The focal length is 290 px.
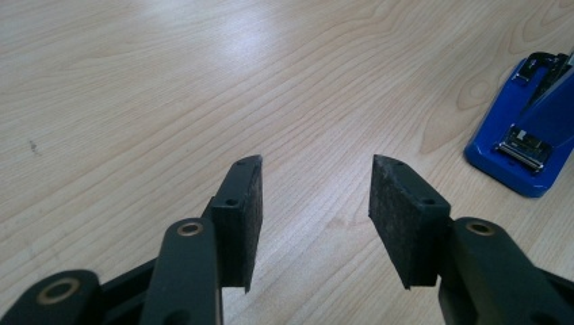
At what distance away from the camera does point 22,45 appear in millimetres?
237

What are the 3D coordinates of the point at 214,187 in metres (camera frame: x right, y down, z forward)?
(-0.043, 0.015, 0.173)

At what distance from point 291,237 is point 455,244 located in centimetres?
10.1

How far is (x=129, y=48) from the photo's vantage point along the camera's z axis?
0.792 ft

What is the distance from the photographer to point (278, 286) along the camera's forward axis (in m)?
0.14

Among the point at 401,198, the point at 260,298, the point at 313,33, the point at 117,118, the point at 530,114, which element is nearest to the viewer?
the point at 401,198

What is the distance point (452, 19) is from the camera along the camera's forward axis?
28.3cm

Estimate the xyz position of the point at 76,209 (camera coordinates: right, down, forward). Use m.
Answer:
(-0.117, 0.026, 0.162)

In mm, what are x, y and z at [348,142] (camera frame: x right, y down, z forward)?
(41, -13, 195)

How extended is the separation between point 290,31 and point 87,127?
178 millimetres

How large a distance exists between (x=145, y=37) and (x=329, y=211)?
0.21m

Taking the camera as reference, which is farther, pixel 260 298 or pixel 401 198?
pixel 260 298

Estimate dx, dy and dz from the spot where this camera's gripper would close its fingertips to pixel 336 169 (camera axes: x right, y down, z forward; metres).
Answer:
(0.021, 0.003, 0.072)

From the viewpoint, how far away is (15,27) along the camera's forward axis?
249mm

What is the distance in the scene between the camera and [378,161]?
0.10 m

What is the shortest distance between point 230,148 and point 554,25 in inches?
13.05

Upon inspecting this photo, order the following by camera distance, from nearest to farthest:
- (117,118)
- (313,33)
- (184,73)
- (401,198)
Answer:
(401,198), (117,118), (184,73), (313,33)

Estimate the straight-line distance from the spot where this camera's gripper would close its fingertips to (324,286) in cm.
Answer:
6.9

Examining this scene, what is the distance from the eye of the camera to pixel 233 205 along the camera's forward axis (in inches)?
2.95

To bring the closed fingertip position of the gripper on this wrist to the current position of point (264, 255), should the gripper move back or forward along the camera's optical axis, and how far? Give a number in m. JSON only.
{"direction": "forward", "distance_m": 0.041}

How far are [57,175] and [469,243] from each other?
0.682 ft

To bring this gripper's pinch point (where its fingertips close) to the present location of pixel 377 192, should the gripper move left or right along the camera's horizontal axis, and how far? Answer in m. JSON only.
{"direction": "right", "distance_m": 0.021}

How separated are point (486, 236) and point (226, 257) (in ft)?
0.20

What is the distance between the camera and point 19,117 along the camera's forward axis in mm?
196

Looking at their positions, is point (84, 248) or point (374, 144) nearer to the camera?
point (84, 248)

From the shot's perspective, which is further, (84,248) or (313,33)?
(313,33)

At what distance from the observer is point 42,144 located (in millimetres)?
185
